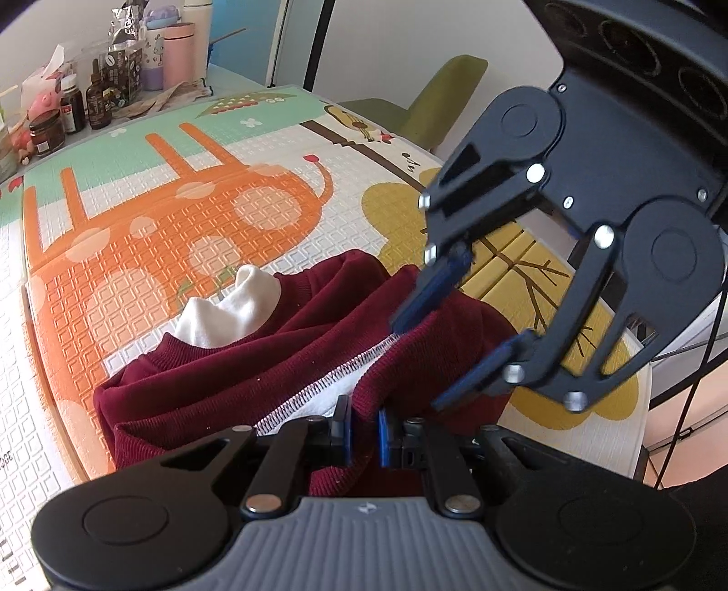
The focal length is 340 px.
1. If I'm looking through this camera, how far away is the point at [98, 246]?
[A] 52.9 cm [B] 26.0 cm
[B] 26.0 cm
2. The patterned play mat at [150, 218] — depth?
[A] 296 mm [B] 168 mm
[A] 296 mm
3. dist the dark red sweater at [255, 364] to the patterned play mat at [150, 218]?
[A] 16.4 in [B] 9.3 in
[B] 9.3 in
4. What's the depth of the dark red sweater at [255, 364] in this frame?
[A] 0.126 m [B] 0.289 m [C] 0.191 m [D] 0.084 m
[C] 0.191 m
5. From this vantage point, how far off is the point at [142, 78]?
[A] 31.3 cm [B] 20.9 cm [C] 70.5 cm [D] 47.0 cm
[D] 47.0 cm
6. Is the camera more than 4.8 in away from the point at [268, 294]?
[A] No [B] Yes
[B] Yes
